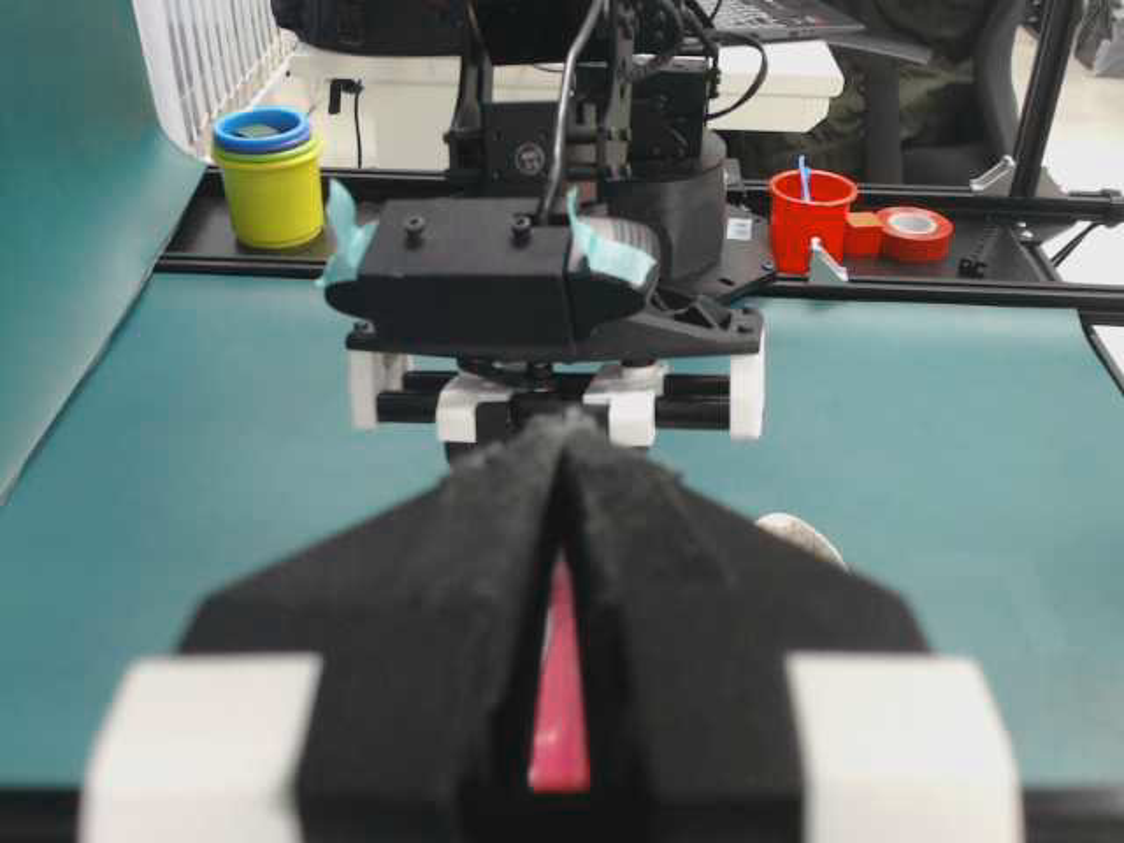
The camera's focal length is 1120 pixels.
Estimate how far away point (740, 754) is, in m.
0.06
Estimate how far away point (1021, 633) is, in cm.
51.2
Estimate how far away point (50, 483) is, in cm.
60.4
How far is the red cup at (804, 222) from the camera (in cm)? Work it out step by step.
Actual size: about 5.2 cm
Opposite edges: (771, 222), (845, 222)
Size in the image = 845 - 771 = 74 px
Depth = focal length * actual size / size in the image = 1120 * 5.2 / 74 = 78.7 cm
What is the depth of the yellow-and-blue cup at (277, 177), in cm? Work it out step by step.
Actual size: about 7.2 cm
Opposite edges: (223, 186), (320, 170)
Size in the image = sqrt((320 - 223)^2 + (186 - 170)^2) = 98 px
Depth = focal length * actual size / size in the image = 1120 * 7.2 / 98 = 82.3 cm
